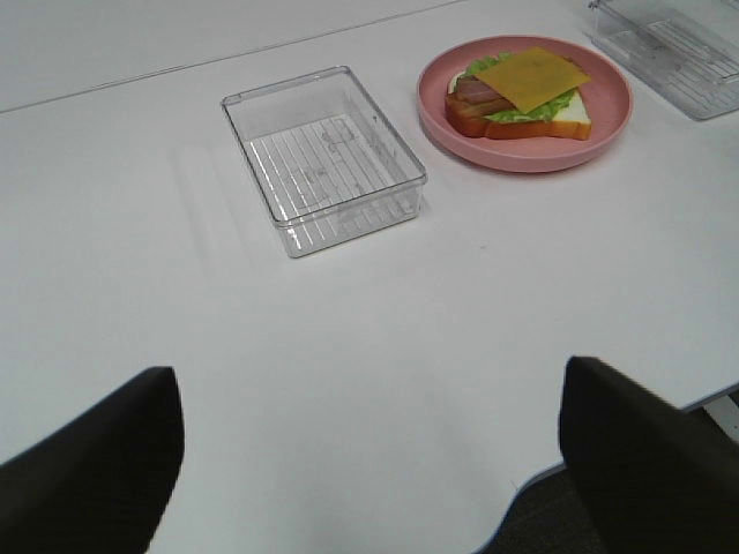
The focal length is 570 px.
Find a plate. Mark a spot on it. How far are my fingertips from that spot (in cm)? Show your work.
Where the fingertips would meet: at (367, 401), depth ≈ 12.1 cm
Plate: at (606, 95), depth ≈ 58.1 cm
Ahead = object depth − fingertip depth = 58.1 − 12.1 = 46.0 cm
Right of the fingertips ≈ 24.2 cm
Down from the fingertips ≈ -19.0 cm
Straight-line distance = √(ahead² + right² + down²) = √(46.0² + 24.2² + (-19.0)²) = 55.3 cm
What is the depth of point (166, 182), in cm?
54.7
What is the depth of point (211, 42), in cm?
71.8
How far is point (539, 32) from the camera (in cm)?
70.1
